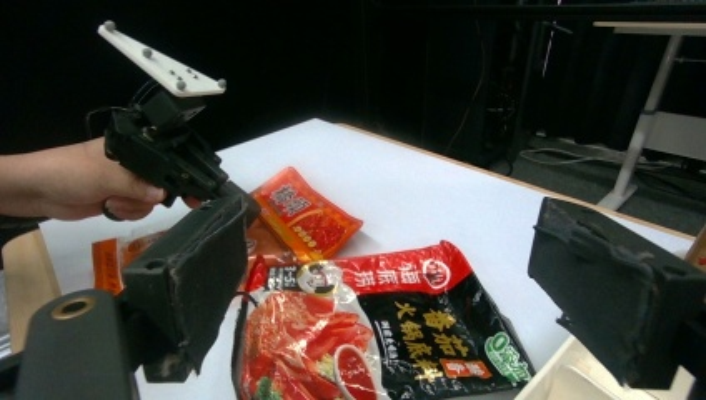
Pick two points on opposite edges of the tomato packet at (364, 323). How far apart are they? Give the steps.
True size ≈ 19.7 cm
Endpoints: (237, 328), (501, 318)
Size in pixels = √((501 − 237)² + (328 − 318)²) = 264 px
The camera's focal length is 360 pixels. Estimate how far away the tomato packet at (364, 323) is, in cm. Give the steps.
Depth = focal length × true size ÷ size in pixels = 360 × 19.7 ÷ 264 = 26.9 cm
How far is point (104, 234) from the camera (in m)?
0.44
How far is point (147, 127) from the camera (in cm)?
28.1
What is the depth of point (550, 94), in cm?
196.6
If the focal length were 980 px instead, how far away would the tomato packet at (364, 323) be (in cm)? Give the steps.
Depth = focal length × true size ÷ size in pixels = 980 × 19.7 ÷ 264 = 73.1 cm
